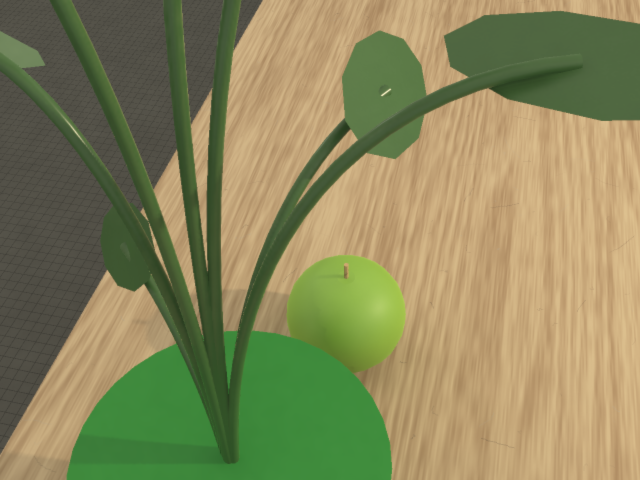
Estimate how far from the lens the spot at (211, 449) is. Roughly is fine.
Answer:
Roughly 29 centimetres.
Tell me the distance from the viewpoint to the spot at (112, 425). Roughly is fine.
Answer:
Roughly 30 centimetres.
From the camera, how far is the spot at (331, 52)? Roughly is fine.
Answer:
Roughly 69 centimetres.
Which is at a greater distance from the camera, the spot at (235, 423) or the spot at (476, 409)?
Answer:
The spot at (476, 409).
